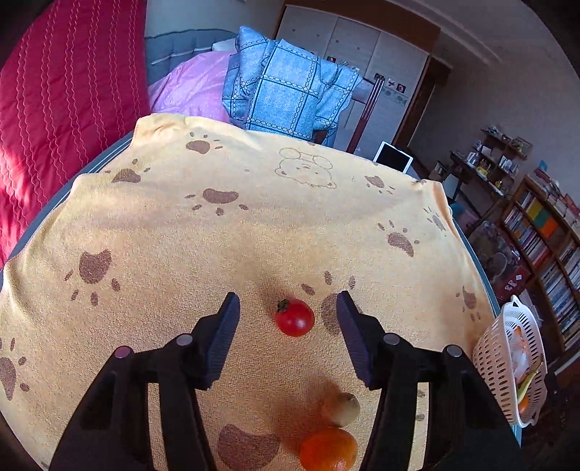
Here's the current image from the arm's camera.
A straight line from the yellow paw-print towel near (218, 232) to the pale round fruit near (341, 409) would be 184 millimeters long.
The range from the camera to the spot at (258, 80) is 466 millimeters.
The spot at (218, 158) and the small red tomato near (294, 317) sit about 260 millimeters from each other.
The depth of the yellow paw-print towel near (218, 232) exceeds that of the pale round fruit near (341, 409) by 93 millimeters.
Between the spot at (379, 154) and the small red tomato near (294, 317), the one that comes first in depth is the small red tomato near (294, 317).
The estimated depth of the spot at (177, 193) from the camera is 235 millimeters.
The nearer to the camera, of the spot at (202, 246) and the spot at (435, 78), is the spot at (202, 246).
